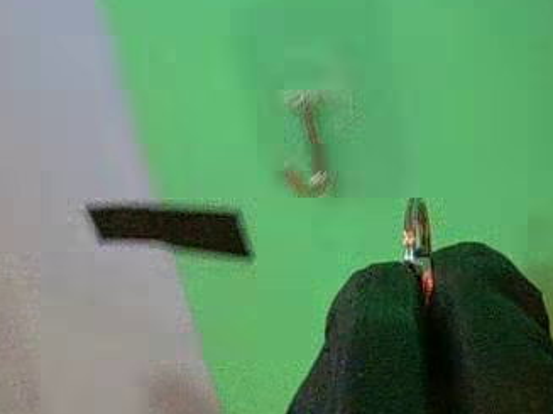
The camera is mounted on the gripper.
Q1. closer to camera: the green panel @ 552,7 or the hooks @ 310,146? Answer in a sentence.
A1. Of the green panel @ 552,7 and the hooks @ 310,146, nearest the camera position is the green panel.

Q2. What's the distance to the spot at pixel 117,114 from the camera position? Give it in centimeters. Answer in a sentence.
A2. The spot at pixel 117,114 sits 24.1 cm from the camera.

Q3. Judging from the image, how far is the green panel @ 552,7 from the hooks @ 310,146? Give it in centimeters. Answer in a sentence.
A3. The hooks @ 310,146 lies at a distance from the green panel @ 552,7 of about 7.2 cm.

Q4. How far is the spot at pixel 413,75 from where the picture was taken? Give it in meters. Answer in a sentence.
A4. Relative to the camera, the spot at pixel 413,75 sits at a depth of 0.140 m.

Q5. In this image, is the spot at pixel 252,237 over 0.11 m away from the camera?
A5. Yes.

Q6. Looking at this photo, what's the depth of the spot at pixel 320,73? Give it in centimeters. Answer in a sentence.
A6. The distance between the lens and the spot at pixel 320,73 is 16.0 cm.

